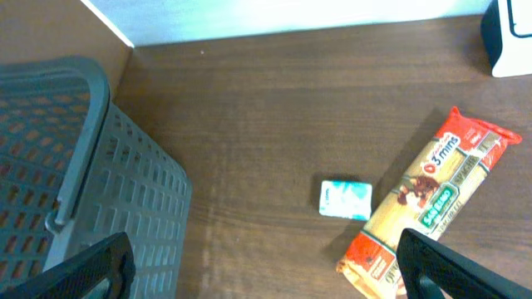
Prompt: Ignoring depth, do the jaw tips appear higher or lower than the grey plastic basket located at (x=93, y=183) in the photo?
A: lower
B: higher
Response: A

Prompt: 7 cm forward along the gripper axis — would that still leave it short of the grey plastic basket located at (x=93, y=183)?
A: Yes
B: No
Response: A

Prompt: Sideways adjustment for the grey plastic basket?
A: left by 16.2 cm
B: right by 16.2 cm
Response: A

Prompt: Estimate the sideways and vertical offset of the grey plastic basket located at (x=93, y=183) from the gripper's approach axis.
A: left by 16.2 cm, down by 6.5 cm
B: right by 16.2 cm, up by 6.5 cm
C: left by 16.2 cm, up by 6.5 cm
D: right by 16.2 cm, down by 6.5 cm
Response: A

